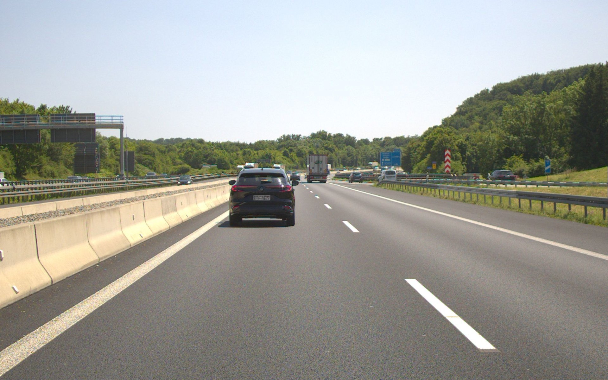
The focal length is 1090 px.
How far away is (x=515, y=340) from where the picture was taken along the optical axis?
9789mm

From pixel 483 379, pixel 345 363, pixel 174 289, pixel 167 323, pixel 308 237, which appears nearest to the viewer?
pixel 483 379

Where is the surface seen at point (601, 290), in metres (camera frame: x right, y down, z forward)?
(3.80, 1.32, 13.80)

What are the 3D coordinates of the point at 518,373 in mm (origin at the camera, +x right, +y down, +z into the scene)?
(1634, 1401, 8177)

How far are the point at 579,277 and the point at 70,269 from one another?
7.14m

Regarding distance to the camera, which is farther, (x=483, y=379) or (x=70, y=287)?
(x=70, y=287)

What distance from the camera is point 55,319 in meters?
11.1

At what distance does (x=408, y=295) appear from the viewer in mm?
13039

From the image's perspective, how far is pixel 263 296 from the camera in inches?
510

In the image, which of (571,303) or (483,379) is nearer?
(483,379)

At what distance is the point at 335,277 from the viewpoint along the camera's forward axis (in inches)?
599

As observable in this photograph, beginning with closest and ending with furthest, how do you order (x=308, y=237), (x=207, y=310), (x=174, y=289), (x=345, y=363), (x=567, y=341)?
(x=345, y=363)
(x=567, y=341)
(x=207, y=310)
(x=174, y=289)
(x=308, y=237)

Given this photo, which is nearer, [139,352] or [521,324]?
[139,352]

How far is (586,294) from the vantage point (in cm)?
1338

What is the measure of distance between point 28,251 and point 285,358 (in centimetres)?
560

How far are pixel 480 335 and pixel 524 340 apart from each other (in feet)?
1.47

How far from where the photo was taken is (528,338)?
9777 mm

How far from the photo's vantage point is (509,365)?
8488 millimetres

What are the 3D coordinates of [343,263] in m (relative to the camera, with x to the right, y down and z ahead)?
(0.67, 1.24, 17.48)

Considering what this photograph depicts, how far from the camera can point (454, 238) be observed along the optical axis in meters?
24.2

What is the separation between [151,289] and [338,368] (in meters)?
5.83

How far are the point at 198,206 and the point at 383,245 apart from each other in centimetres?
1432

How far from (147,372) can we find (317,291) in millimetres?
5572
